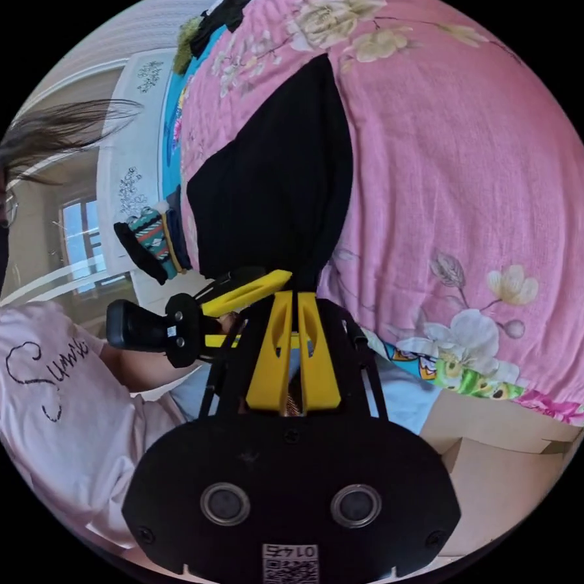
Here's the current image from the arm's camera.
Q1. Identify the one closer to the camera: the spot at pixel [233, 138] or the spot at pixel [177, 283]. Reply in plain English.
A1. Pretty sure it's the spot at pixel [233, 138].

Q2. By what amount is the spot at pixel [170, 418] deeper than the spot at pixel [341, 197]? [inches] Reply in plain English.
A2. That's about 4.8 inches.

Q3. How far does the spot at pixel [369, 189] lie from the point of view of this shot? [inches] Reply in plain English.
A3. The camera is 6.1 inches from the spot at pixel [369, 189].

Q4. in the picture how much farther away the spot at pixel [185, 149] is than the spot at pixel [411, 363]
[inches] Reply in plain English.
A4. It's 14.7 inches deeper.

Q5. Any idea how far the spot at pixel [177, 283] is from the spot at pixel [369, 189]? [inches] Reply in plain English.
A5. Close to 68.6 inches.

